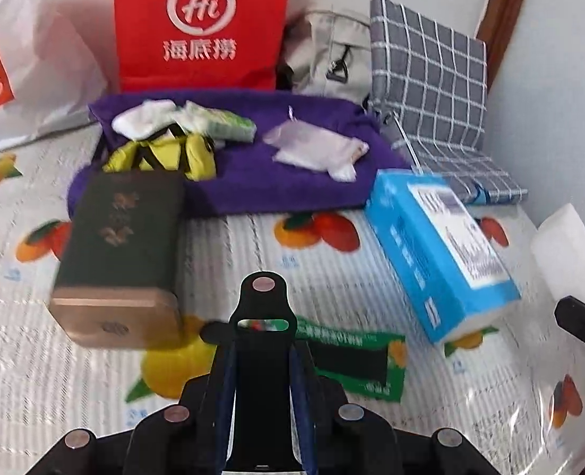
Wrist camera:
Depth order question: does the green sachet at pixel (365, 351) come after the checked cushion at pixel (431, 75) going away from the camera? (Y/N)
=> N.
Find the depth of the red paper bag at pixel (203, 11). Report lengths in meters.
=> Looks like 0.333 m.
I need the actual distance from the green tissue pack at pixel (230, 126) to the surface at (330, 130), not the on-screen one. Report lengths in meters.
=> I'd say 0.152 m.
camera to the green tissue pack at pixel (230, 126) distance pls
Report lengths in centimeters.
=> 33.2 cm.
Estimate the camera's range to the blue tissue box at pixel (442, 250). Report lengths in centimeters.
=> The depth is 24.0 cm.
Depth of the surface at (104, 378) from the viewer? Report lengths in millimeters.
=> I'd say 175 mm.
